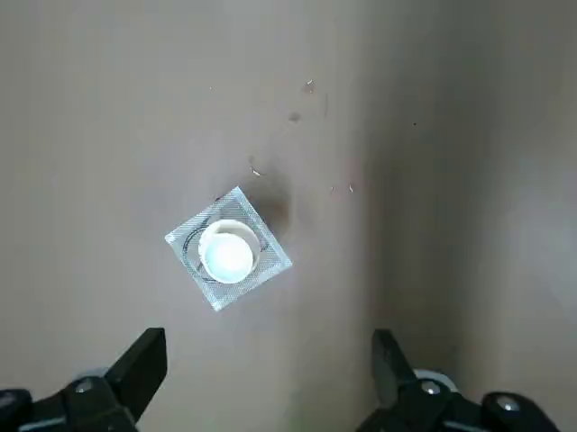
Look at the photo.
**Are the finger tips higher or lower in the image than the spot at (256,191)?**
Lower

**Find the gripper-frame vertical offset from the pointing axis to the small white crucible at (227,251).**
26 mm down

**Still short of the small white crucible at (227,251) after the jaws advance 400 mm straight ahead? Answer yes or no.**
No

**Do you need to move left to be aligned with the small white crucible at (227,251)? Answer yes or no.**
Yes

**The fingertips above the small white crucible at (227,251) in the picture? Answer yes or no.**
No

